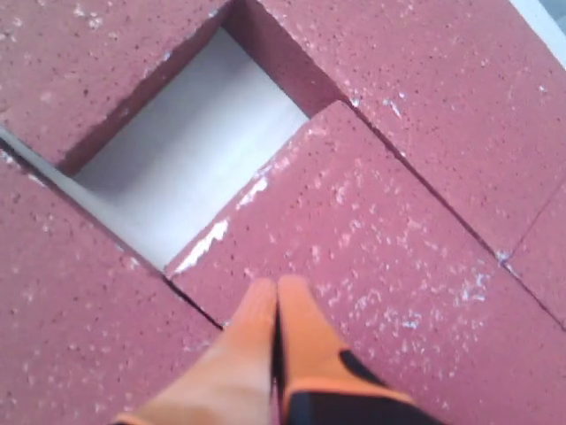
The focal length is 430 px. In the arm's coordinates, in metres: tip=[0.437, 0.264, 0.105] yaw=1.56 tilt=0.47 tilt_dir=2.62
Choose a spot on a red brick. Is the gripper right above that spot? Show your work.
Red brick: pixel (537, 261)
Where the gripper would land: (236, 273)
Gap right in the image ≈ 0.164 m
Gap up in the image ≈ 0.005 m
Image right, in the arm's axes = (cos(yaw), sin(yaw)) = (cos(1.56), sin(1.56)) = (0.011, 1.000)
Image up, in the arm's axes = (-sin(yaw), cos(yaw)) = (-1.000, 0.011)
Move = gap right × image right + gap up × image up = 0.164 × (0.011, 1.000) + 0.005 × (-1.000, 0.011) = (-0.003, 0.164) m
New position = tip + move = (0.437, 0.264) + (-0.003, 0.164) = (0.434, 0.428) m
Distance to move = √((-0.003)² + 0.164²) = 0.164 m
Lined up (within 0.02 m)? 0.164 ≥ 0.02, so no
